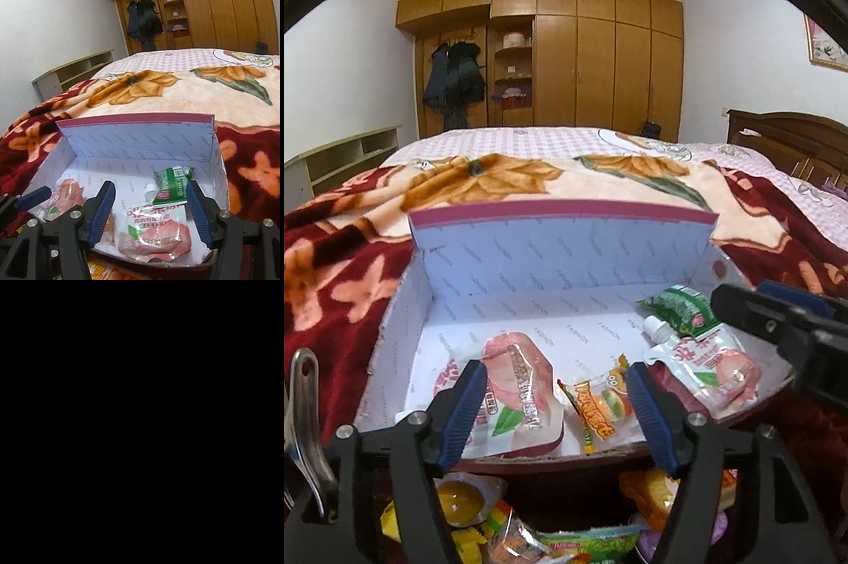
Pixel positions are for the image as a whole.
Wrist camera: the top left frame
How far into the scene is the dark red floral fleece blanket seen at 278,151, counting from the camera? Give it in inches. About 7.4 in.
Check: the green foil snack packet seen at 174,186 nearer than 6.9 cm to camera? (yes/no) No
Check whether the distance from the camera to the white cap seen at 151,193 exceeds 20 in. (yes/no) No
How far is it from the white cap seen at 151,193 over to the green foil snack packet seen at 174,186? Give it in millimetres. Approximately 50 mm.
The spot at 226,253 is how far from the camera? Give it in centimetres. Somewhere near 4.4 cm.
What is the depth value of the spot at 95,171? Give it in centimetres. It's about 26.9 cm away.
